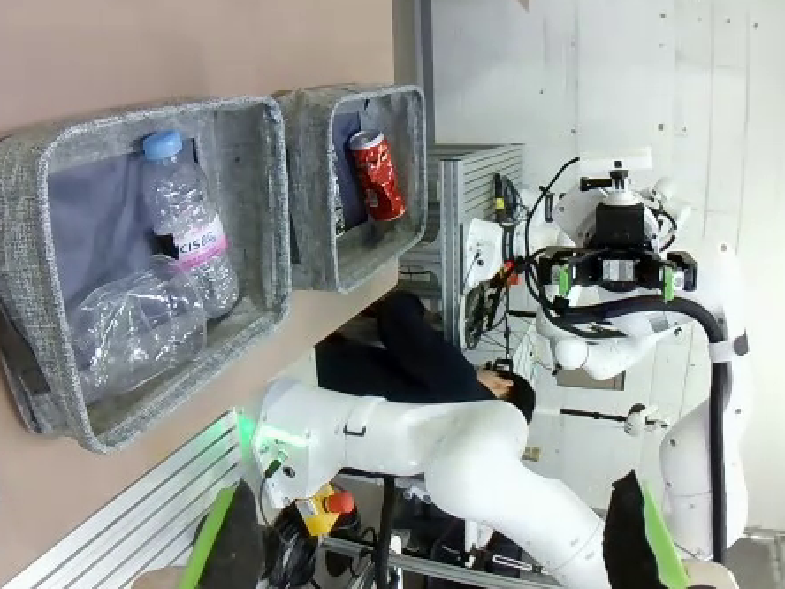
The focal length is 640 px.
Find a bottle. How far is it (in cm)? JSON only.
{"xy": [181, 204], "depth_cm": 50.5}
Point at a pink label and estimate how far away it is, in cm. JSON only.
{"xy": [200, 244], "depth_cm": 52.2}
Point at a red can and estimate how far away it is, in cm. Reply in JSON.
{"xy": [368, 147], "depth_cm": 83.0}
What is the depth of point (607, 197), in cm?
63.9
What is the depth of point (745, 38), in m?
2.74
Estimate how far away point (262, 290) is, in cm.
62.6
